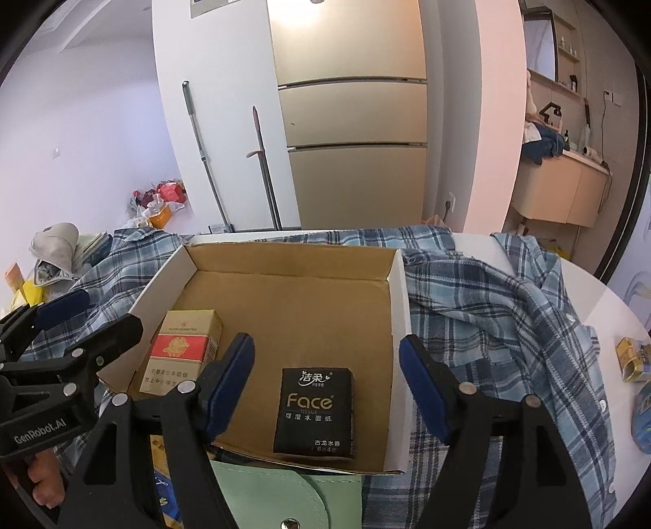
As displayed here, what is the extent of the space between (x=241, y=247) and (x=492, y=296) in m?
0.252

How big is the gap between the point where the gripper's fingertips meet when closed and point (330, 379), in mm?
44

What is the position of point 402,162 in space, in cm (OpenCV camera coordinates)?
(28.9, -40.3, 83.4)

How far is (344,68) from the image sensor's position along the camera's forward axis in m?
0.632

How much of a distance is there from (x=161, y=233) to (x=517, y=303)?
1.532 feet

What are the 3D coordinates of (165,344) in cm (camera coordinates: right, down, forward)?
(-13.7, 6.3, 17.7)

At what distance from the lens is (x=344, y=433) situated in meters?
0.127

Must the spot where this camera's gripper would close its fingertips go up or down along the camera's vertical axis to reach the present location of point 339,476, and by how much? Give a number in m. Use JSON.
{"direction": "down", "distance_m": 0.078}

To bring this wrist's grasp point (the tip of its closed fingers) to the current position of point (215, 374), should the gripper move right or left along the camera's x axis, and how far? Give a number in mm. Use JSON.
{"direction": "left", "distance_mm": 38}

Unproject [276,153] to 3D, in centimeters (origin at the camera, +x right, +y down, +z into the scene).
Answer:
(-28.4, -69.9, 134.3)

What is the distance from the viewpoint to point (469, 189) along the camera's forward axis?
954mm

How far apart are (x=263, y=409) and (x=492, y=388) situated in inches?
6.84

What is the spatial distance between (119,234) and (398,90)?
2.914ft

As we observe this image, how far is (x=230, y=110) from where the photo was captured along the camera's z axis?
3.831 feet

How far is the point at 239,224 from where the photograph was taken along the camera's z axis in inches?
67.45

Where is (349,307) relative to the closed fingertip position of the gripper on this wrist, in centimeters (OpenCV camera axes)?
(2.1, -0.4, 9.7)

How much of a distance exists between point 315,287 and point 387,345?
9.3cm

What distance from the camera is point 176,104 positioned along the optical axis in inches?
43.78

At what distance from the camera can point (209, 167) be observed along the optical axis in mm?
1421

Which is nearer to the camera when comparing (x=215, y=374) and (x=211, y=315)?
(x=215, y=374)

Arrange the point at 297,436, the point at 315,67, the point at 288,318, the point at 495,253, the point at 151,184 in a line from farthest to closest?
1. the point at 151,184
2. the point at 315,67
3. the point at 495,253
4. the point at 288,318
5. the point at 297,436

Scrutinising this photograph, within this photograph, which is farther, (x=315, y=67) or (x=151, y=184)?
(x=151, y=184)

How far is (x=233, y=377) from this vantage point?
7.8 centimetres

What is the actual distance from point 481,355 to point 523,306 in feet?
0.180

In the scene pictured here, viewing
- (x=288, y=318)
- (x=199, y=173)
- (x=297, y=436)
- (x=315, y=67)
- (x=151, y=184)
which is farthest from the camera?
(x=151, y=184)

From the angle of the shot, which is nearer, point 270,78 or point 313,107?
point 313,107

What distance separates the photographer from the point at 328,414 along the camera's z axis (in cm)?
13.7
